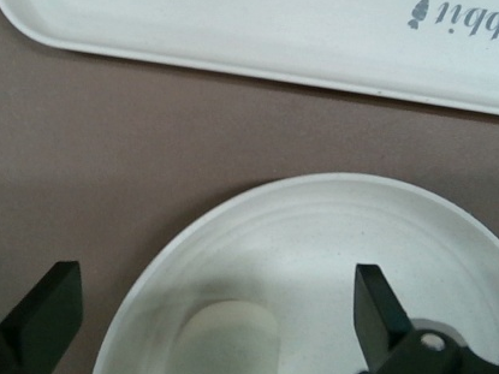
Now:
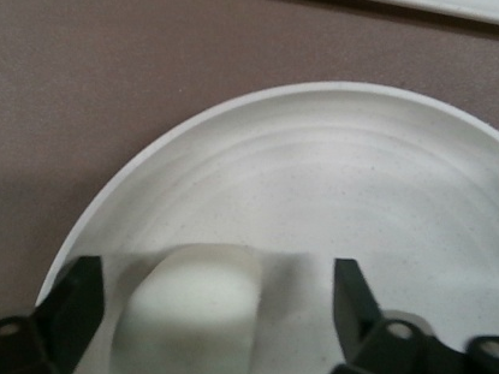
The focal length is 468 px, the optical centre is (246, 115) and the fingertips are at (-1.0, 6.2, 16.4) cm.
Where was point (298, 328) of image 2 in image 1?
[303, 367]
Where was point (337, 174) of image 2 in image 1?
[334, 239]
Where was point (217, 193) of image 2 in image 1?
[236, 256]
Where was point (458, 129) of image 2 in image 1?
[432, 206]
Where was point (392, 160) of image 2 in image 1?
[378, 227]
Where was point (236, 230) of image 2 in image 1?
[252, 286]
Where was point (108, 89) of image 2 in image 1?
[139, 170]
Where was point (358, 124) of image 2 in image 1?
[352, 199]
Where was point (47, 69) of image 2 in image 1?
[86, 154]
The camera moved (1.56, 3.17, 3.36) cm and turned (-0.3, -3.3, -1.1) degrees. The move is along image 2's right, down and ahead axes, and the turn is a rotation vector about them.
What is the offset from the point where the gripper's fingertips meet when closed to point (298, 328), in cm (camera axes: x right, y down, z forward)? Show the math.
Match in image 1: (303, 367)
Lens distortion: small
Corrected for the turn = (303, 367) rotated by (0.3, 3.3, 1.1) degrees = (326, 367)
Disparity in y = 367 - 328 = 39 px
Pixels from centre = 367 - 115 = 252 px
Depth = (focal length * move down - pixels from centre * move ahead) / disparity = (468 * 3.17 - 252 * 3.36) / 39 = (1483.56 - 846.72) / 39 = 636.84 / 39 = 16.3 cm
Right of the camera = (x - centre x) * depth / focal length = (298 - 246) * 16.3 / 468 = 1.8 cm
Down from the camera = (y - centre y) * depth / focal length = (328 - 115) * 16.3 / 468 = 7.4 cm
From the fingertips = (right, down, depth) - fingertips = (1.8, 7.4, 16.3) - (-1.0, 6.2, 16.4) = (2.8, 1.2, -0.1) cm
Between the fingers? maybe
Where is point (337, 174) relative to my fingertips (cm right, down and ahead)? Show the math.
Match in image 1: (334, 239)
Lens distortion: small
Corrected for the turn = (334, 239) rotated by (0.3, 3.3, 1.1) degrees = (360, 240)
Disparity in y = 240 - 174 = 66 px
Pixels from centre = 240 - 115 = 125 px
Depth = (focal length * move down - pixels from centre * move ahead) / disparity = (468 * 3.17 - 125 * 3.36) / 66 = (1483.56 - 420) / 66 = 1063.56 / 66 = 16.1 cm
Right of the camera = (x - centre x) * depth / focal length = (337 - 246) * 16.1 / 468 = 3.1 cm
Down from the camera = (y - centre y) * depth / focal length = (174 - 115) * 16.1 / 468 = 2.0 cm
From the fingertips = (right, down, depth) - fingertips = (3.1, 2.0, 16.1) - (-1.0, 6.2, 16.4) = (4.1, -4.2, -0.3) cm
Between the fingers? no
